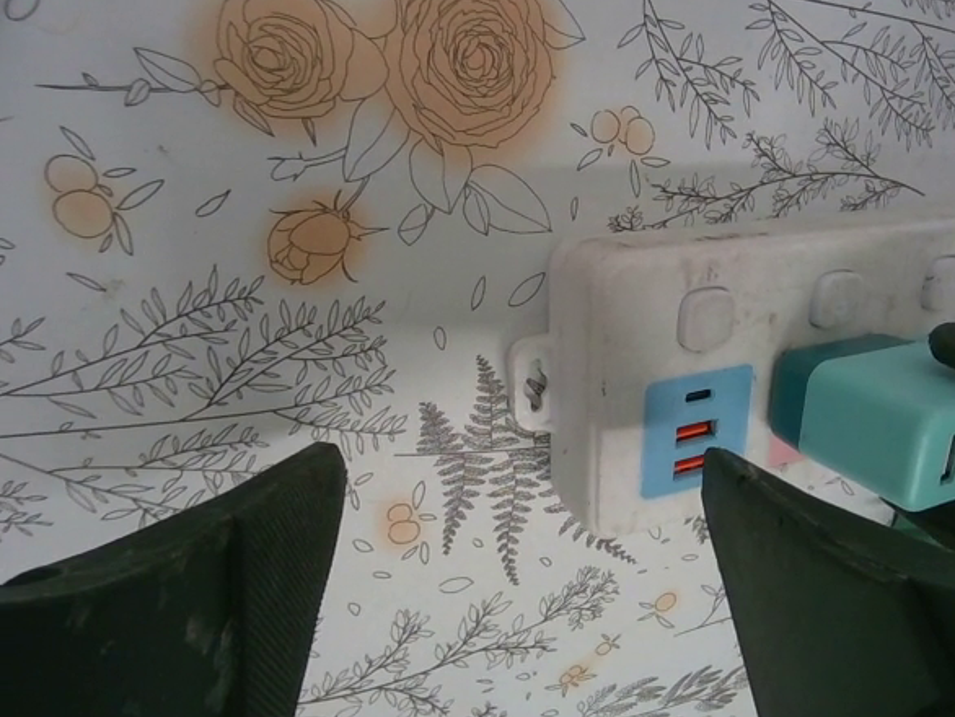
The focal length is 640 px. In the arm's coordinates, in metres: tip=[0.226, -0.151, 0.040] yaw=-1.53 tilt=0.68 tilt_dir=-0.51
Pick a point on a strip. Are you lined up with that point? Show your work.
Strip: at (734, 312)
Where the gripper would land if it went straight down: (476, 413)
Error right in the picture ≈ 0.057 m
Error up in the picture ≈ 0.031 m
Picture right, in the arm's axes = (cos(yaw), sin(yaw)) = (cos(-1.53), sin(-1.53)) = (0.041, -0.999)
Picture up, in the arm's axes = (-sin(yaw), cos(yaw)) = (0.999, 0.041)
Move = error right × picture right + error up × picture up = 0.057 × (0.041, -0.999) + 0.031 × (0.999, 0.041) = (0.033, -0.056) m
New position = tip + move = (0.226, -0.151) + (0.033, -0.056) = (0.259, -0.207) m
Distance to move = √(0.033² + (-0.056)²) = 0.065 m
Lined up (within 0.02 m)? 0.065 ≥ 0.02, so no
